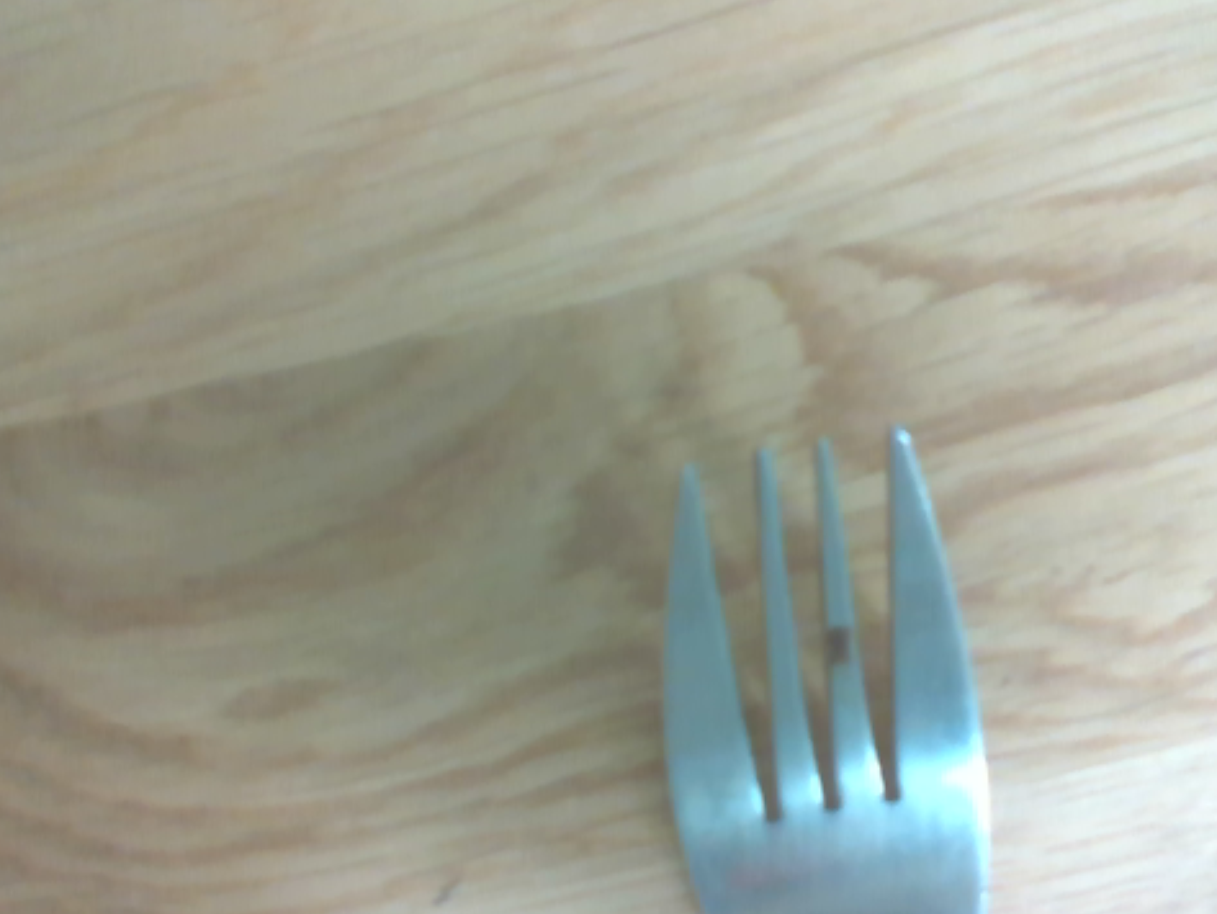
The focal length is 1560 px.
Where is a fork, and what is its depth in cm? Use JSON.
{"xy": [845, 902], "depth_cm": 14.1}
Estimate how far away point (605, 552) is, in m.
0.143
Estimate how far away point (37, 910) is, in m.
0.145
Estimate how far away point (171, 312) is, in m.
0.143
